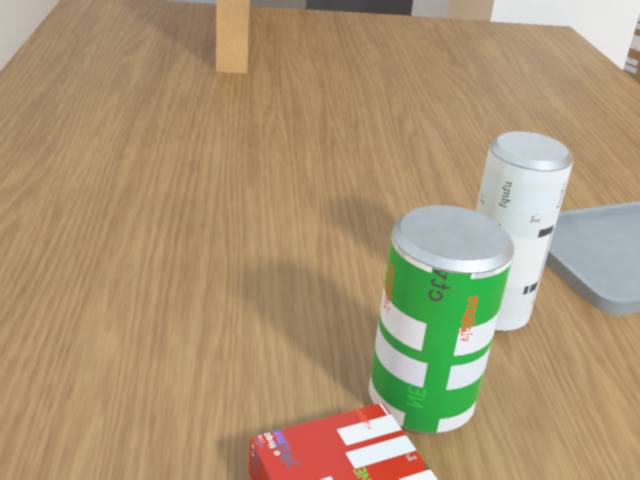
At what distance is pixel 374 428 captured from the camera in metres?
0.414

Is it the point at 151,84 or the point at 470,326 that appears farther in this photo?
the point at 151,84

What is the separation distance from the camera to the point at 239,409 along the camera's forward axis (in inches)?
17.99

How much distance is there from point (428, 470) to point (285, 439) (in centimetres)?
7.5

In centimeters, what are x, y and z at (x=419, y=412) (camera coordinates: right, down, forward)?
(5.7, 9.9, 43.9)

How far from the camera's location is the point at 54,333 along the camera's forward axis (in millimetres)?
503

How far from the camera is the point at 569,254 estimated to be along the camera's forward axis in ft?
2.084

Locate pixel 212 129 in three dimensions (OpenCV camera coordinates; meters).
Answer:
(-0.112, -0.116, 0.800)

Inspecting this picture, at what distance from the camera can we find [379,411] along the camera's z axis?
1.395 feet

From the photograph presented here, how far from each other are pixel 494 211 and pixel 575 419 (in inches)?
5.47

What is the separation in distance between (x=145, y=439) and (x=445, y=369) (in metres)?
0.173

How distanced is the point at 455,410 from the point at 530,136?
18.8cm

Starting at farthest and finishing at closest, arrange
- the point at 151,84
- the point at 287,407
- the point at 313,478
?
the point at 151,84 → the point at 287,407 → the point at 313,478

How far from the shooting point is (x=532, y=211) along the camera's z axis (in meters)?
0.486

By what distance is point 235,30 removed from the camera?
92.4 centimetres

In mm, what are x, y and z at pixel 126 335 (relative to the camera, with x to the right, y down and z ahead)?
(-128, 63, 507)

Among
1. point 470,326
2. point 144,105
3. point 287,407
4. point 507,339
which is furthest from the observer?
point 144,105

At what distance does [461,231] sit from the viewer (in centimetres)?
41.4

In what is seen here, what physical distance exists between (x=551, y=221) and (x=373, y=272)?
15.0cm

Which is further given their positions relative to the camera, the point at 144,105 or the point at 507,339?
the point at 144,105

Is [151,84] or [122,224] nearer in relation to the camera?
[122,224]

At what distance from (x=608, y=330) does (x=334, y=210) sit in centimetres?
24.7

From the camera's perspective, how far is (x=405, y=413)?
0.443m
